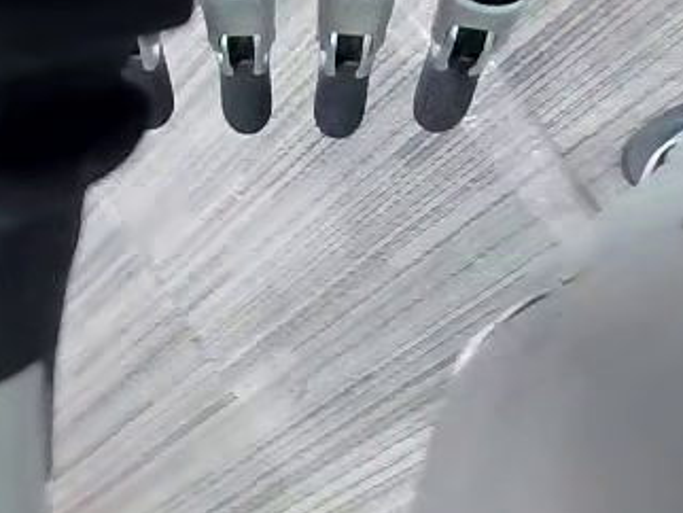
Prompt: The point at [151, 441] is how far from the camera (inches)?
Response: 31.1 inches

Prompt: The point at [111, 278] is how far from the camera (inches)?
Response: 31.1 inches

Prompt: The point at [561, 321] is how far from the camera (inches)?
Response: 5.8 inches

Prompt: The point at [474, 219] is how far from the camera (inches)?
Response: 23.8 inches

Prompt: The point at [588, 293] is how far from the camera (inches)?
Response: 6.0 inches

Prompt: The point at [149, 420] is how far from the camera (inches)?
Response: 31.0 inches

